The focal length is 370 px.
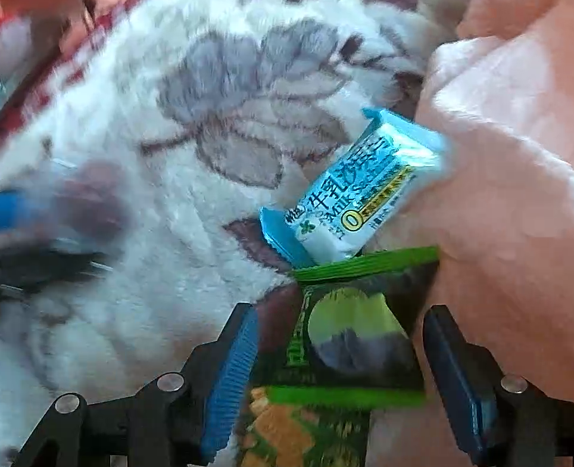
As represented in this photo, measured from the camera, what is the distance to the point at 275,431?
0.126 m

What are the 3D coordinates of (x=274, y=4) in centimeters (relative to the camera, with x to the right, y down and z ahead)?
(-1.4, -16.4, 22.9)

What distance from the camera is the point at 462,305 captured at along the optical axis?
0.370ft

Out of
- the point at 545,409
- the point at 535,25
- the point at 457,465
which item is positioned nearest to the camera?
the point at 545,409

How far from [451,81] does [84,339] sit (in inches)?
8.37

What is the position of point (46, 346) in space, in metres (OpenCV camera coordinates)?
(-0.119, 0.054, 0.144)

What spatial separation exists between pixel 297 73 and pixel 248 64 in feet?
0.103

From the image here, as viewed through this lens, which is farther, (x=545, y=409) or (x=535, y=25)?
(x=535, y=25)

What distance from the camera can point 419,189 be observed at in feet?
0.450

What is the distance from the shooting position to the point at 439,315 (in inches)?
3.90

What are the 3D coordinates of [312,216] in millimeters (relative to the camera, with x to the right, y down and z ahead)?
(10, -7, 147)

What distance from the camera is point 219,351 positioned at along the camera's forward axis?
0.094 m

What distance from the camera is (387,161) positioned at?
133 millimetres

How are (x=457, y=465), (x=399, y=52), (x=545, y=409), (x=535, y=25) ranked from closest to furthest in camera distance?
(x=545, y=409) < (x=457, y=465) < (x=535, y=25) < (x=399, y=52)

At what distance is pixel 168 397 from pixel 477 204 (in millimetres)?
111

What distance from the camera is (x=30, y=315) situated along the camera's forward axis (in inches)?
5.99

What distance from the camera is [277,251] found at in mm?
166

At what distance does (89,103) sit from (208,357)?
8.15 inches

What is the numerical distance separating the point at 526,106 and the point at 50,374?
0.253 meters

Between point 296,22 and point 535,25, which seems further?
point 296,22

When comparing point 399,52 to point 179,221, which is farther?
point 399,52

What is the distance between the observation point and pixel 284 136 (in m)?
0.189

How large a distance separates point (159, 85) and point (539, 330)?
0.760ft
